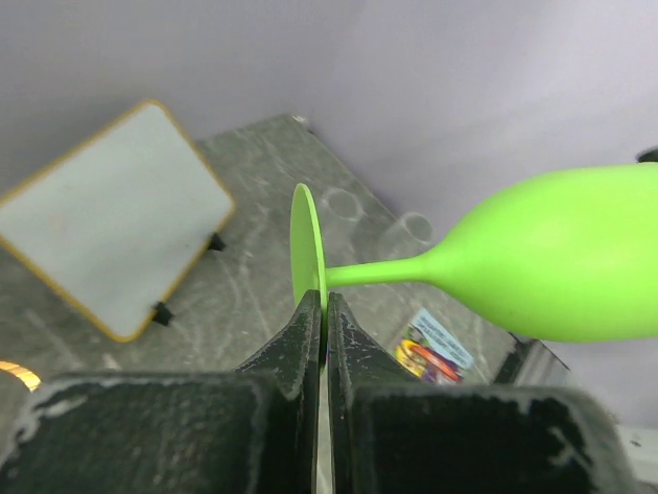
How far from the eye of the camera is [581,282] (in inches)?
6.03

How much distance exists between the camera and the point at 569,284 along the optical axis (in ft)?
0.506

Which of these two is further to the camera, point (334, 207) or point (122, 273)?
point (334, 207)

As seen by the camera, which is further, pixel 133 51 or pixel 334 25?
pixel 334 25

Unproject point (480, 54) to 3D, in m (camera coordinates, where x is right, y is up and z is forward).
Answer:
(0.256, 0.324, 0.685)

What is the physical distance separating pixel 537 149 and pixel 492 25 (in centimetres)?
21.5

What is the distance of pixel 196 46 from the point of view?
60.4cm

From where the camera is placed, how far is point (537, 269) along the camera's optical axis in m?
0.156

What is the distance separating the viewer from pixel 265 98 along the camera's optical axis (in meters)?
0.830

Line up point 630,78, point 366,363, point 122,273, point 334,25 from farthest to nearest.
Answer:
point 334,25 > point 630,78 > point 122,273 > point 366,363

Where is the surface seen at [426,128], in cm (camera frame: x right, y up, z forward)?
(19.3, 23.3, 80.5)

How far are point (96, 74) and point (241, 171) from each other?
0.989 ft

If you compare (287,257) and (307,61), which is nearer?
(287,257)

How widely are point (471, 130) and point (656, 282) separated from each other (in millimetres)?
657

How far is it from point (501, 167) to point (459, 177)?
0.086 metres

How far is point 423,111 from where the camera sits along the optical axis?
2.601ft

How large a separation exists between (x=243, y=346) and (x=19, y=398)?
10.38 inches

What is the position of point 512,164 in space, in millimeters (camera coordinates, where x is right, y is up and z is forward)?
(328, 148, 727)

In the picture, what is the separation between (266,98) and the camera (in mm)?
832

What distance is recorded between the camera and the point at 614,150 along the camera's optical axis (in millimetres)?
620

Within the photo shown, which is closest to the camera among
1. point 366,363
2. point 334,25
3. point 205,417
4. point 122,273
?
point 205,417

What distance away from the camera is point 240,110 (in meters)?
0.801
